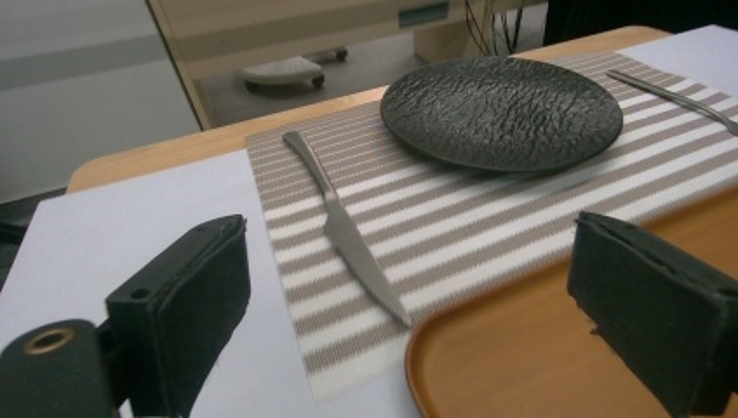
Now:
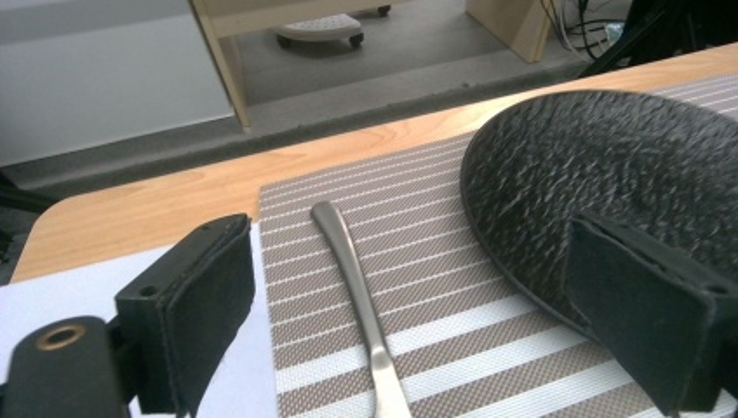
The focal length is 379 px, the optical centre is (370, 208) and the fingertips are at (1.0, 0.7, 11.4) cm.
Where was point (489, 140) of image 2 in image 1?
[401, 86]
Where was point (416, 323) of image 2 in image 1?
[355, 182]
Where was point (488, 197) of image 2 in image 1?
[400, 113]
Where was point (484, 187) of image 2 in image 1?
[398, 109]
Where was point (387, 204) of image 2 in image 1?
[335, 131]
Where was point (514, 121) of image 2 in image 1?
[418, 76]
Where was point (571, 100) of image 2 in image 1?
[458, 62]
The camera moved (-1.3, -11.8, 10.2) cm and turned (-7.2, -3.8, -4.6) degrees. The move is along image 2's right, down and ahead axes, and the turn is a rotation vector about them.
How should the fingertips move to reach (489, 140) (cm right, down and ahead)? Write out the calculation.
Match in image 1: (401, 86)
Lens distortion: small
With the camera's turn undone = (401, 86) rotated by (7.2, 3.8, 4.6) degrees = (441, 34)
Parallax in y = 34 - 140 = -106 px
Pixels from centre = 34 - 208 = -174 px
Depth = (focal length * move down - pixels from centre * move ahead) / parallax = (379 * (-11.8) - (-174) * 10.2) / (-106) = (-4472.2 - (-1774.8)) / (-106) = -2697.4 / (-106) = 25.4 cm
Right of the camera = (x - centre x) * depth / focal length = (489 - 370) * 25.4 / 379 = 8.0 cm
Down from the camera = (y - centre y) * depth / focal length = (140 - 208) * 25.4 / 379 = -4.6 cm
Offset = (right, down, depth) - fingertips = (8.0, -4.6, 25.4) - (1.0, 0.7, 11.4) = (7.0, -5.3, 14.0) cm
Between the fingers? no
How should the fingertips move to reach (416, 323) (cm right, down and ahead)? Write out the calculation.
Match in image 1: (355, 182)
Lens distortion: small
With the camera's turn undone = (355, 182) rotated by (7.2, 3.8, 4.6) degrees = (384, 133)
Parallax in y = 133 - 323 = -190 px
Pixels from centre = 133 - 208 = -75 px
Depth = (focal length * move down - pixels from centre * move ahead) / parallax = (379 * (-11.8) - (-75) * 10.2) / (-190) = (-4472.2 - (-765)) / (-190) = -3707.2 / (-190) = 19.5 cm
Right of the camera = (x - centre x) * depth / focal length = (416 - 370) * 19.5 / 379 = 2.4 cm
Down from the camera = (y - centre y) * depth / focal length = (323 - 208) * 19.5 / 379 = 5.9 cm
Offset = (right, down, depth) - fingertips = (2.4, 5.9, 19.5) - (1.0, 0.7, 11.4) = (1.4, 5.2, 8.1) cm
Between the fingers? no
